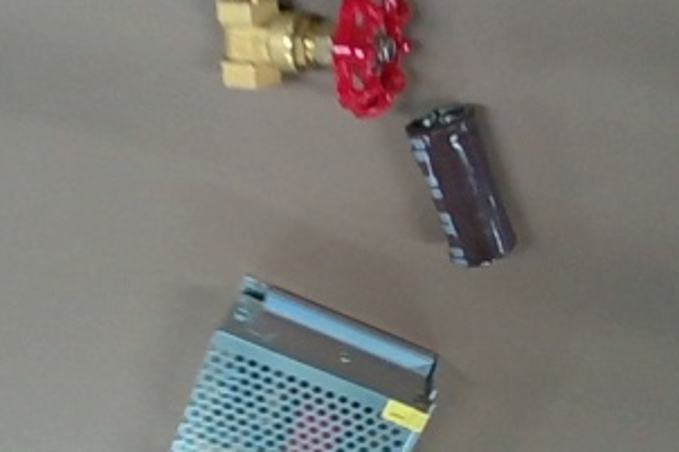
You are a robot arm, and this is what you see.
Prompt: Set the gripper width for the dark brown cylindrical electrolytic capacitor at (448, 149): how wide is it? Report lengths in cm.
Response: 2.5 cm

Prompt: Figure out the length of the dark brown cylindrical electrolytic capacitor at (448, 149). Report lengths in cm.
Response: 6.6 cm

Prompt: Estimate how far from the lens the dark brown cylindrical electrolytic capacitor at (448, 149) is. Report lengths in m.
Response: 0.340 m

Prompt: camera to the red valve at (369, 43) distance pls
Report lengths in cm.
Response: 31.2 cm

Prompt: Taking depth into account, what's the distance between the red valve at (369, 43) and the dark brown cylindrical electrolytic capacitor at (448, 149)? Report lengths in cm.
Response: 5.4 cm

